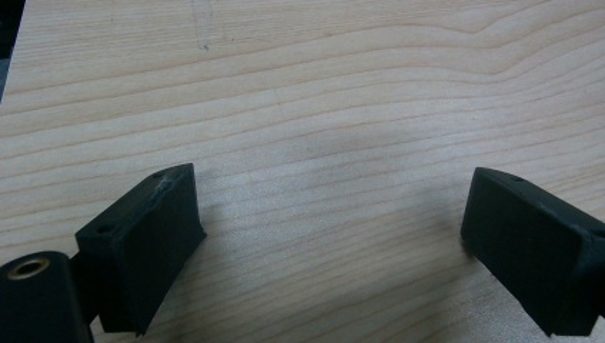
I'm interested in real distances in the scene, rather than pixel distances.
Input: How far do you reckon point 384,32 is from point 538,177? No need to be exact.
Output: Approx. 9cm
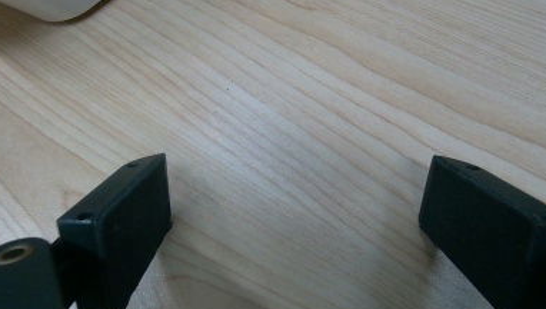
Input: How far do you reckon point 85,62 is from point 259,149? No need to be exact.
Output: Approx. 9cm
